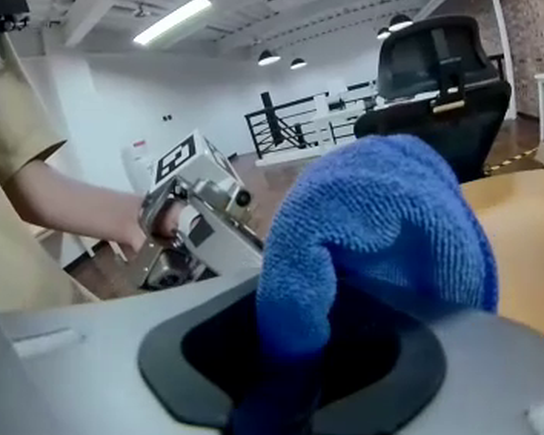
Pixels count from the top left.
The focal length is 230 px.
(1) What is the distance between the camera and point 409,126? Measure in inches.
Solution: 21.3 inches.
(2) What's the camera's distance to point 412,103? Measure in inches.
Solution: 19.1 inches.
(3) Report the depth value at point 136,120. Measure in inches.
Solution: 124.4 inches.
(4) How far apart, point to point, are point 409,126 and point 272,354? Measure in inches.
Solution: 25.9 inches.
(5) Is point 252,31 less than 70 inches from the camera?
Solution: No.
